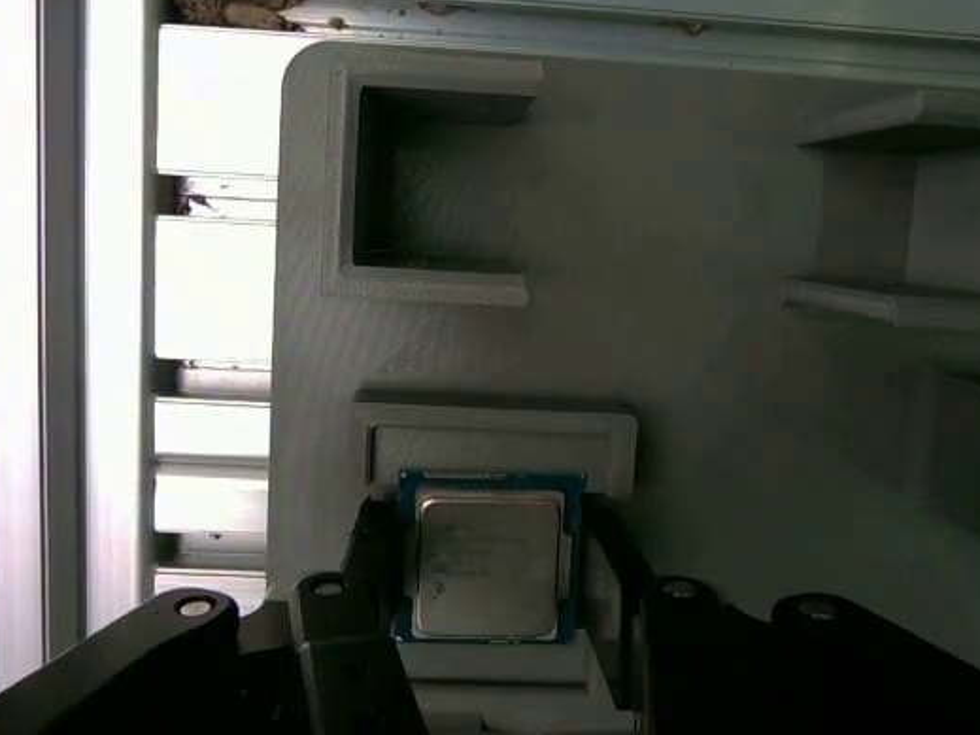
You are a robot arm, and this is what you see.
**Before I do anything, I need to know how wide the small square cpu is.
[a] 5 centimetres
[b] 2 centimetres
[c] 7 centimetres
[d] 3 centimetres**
[d] 3 centimetres

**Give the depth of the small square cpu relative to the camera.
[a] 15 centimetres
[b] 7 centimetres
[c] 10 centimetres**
[a] 15 centimetres

